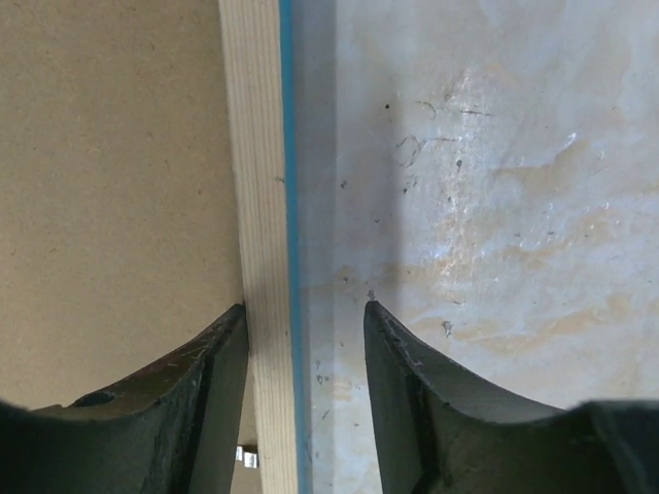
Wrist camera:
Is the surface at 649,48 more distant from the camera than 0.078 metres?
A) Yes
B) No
A
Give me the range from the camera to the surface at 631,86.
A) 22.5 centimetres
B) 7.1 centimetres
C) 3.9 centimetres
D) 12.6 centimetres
D
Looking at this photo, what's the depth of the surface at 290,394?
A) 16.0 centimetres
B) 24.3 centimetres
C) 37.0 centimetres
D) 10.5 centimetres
A
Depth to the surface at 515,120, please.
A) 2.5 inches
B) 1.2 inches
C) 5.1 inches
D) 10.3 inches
C
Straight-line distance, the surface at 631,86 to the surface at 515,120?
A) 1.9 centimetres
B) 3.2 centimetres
B
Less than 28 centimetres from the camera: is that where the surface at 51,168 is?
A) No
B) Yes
B
